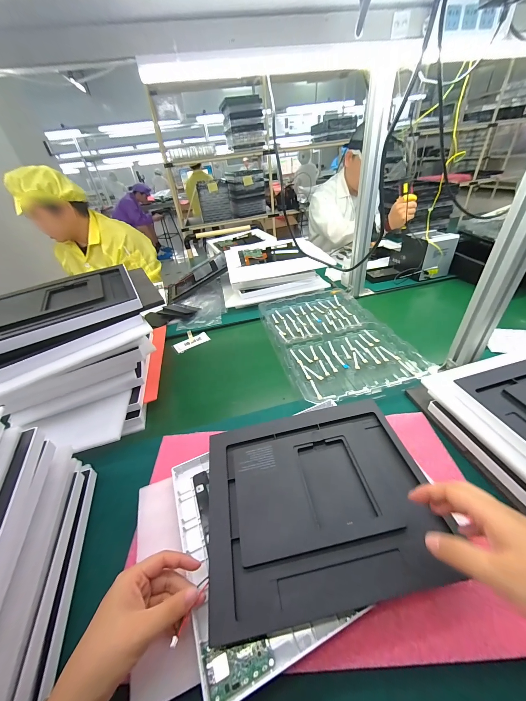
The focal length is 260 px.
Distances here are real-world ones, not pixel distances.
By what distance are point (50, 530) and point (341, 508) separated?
1.243 feet

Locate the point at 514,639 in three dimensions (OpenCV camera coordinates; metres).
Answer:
(0.250, 0.288, 0.255)

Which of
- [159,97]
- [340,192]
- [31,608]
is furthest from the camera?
[159,97]

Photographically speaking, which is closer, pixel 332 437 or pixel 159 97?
pixel 332 437

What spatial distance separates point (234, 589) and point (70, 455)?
30.3cm

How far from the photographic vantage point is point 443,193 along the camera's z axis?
1.37 meters

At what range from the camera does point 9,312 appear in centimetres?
51.1

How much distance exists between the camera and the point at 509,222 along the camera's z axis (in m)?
0.40

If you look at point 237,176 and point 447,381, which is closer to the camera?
point 447,381

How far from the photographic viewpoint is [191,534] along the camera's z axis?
13.74 inches

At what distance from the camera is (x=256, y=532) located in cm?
32.3

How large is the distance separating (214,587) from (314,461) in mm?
192

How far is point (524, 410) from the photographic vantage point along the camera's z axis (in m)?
0.38

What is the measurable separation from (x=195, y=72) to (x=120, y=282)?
0.45m

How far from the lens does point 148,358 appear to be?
0.68m

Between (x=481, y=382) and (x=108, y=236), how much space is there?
1.26m

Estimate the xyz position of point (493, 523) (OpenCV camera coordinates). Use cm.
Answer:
(17.7, 13.3, 19.7)

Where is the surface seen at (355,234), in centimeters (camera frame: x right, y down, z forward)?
(28.9, -36.1, 79.6)

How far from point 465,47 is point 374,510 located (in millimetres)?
919

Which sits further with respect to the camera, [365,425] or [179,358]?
[179,358]

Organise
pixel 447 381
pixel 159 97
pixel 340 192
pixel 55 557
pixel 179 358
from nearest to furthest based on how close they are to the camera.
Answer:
1. pixel 55 557
2. pixel 447 381
3. pixel 179 358
4. pixel 340 192
5. pixel 159 97

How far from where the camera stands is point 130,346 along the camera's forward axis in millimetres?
510

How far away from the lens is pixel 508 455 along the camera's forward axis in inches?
14.36
